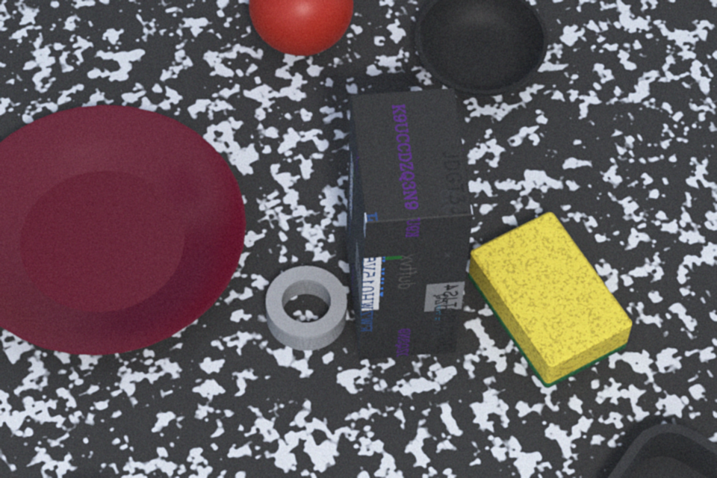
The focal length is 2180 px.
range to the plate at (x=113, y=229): 5 feet
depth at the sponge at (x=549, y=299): 5 feet
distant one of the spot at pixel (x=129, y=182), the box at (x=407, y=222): the spot at pixel (x=129, y=182)
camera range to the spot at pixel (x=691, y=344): 5 feet
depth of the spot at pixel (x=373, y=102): 4 feet
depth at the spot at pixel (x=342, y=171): 5 feet
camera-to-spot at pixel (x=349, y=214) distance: 5 feet
